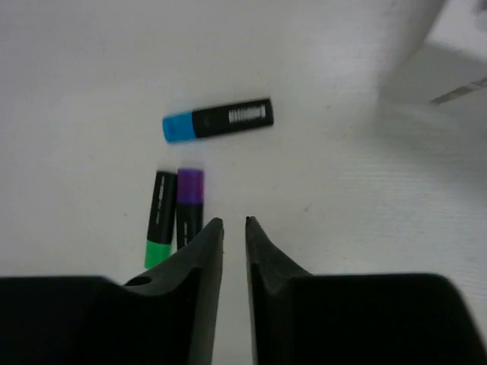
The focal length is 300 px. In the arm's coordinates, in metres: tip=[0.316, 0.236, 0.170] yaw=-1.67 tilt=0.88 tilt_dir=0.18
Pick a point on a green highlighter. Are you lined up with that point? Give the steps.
Green highlighter: pixel (163, 208)
Spot straight below the gripper: (285, 199)
Error right in the picture ≈ -0.118 m
Error up in the picture ≈ -0.010 m
Picture right, in the arm's axes = (cos(yaw), sin(yaw)) = (cos(-1.67), sin(-1.67)) = (-0.099, -0.995)
Picture up, in the arm's axes = (-sin(yaw), cos(yaw)) = (0.995, -0.099)
Move = error right * picture right + error up * picture up = -0.118 * (-0.099, -0.995) + (-0.010) * (0.995, -0.099) = (0.002, 0.118) m
Goal = tip + move = (0.316, 0.236) + (0.002, 0.118) = (0.318, 0.354) m
Length of the move = sqrt(0.002^2 + 0.118^2) = 0.118 m
Lined up (within 0.02 m)? 0.118 >= 0.02, so no
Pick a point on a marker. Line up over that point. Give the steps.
Marker: pixel (202, 123)
Spot straight below the gripper: (285, 199)
Error right in the picture ≈ -0.069 m
Error up in the picture ≈ 0.068 m
Picture right, in the arm's axes = (cos(yaw), sin(yaw)) = (cos(-1.67), sin(-1.67)) = (-0.099, -0.995)
Picture up, in the arm's axes = (-sin(yaw), cos(yaw)) = (0.995, -0.099)
Move = error right * picture right + error up * picture up = -0.069 * (-0.099, -0.995) + 0.068 * (0.995, -0.099) = (0.074, 0.062) m
Goal = tip + move = (0.316, 0.236) + (0.074, 0.062) = (0.390, 0.298) m
Length of the move = sqrt(0.074^2 + 0.062^2) = 0.097 m
Already lined up (within 0.02 m)? 0.097 >= 0.02, so no
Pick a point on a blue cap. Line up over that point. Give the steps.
Blue cap: pixel (178, 129)
Spot straight below the gripper: (285, 199)
Error right in the picture ≈ -0.094 m
Error up in the picture ≈ 0.065 m
Picture right, in the arm's axes = (cos(yaw), sin(yaw)) = (cos(-1.67), sin(-1.67)) = (-0.099, -0.995)
Picture up, in the arm's axes = (-sin(yaw), cos(yaw)) = (0.995, -0.099)
Move = error right * picture right + error up * picture up = -0.094 * (-0.099, -0.995) + 0.065 * (0.995, -0.099) = (0.074, 0.087) m
Goal = tip + move = (0.316, 0.236) + (0.074, 0.087) = (0.390, 0.323) m
Length of the move = sqrt(0.074^2 + 0.087^2) = 0.114 m
Already lined up (within 0.02 m)? 0.114 >= 0.02, so no
